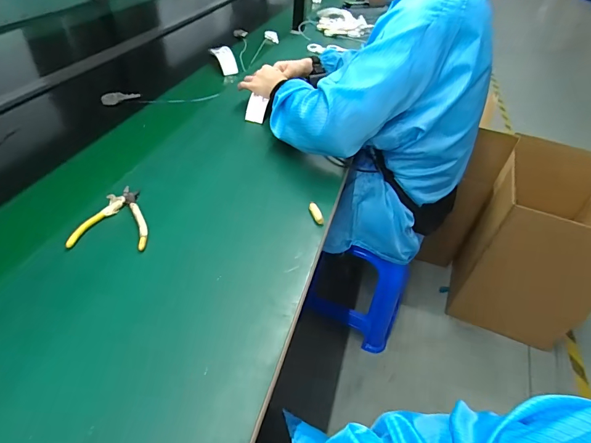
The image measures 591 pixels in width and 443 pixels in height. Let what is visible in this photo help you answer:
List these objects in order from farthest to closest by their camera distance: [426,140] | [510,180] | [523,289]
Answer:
[523,289]
[510,180]
[426,140]

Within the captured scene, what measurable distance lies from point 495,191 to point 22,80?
184.1cm

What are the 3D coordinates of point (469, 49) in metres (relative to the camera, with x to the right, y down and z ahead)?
(0.319, -0.315, 0.659)

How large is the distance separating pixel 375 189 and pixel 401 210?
91 millimetres

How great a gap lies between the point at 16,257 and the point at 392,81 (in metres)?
0.65

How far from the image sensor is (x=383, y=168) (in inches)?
36.14

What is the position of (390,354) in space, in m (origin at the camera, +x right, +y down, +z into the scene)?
(0.335, 0.470, 1.250)

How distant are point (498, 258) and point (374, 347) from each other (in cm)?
82.9

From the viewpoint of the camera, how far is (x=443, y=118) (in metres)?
0.72

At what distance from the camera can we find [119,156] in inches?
27.43

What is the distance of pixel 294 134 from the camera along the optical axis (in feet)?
2.28

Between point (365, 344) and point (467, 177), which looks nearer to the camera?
point (365, 344)

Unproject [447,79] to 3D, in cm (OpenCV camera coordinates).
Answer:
(28.9, -27.0, 68.2)

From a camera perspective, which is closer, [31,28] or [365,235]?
[365,235]

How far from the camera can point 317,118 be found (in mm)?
651

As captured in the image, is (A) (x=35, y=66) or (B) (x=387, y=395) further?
(A) (x=35, y=66)

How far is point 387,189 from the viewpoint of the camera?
908mm

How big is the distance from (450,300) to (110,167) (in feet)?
4.18

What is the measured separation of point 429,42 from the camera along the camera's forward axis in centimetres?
63.2

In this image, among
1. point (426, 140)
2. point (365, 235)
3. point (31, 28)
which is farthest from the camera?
point (31, 28)

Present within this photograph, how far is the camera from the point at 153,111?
86.6cm

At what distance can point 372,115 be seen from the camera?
672 mm

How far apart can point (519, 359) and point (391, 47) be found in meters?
1.27
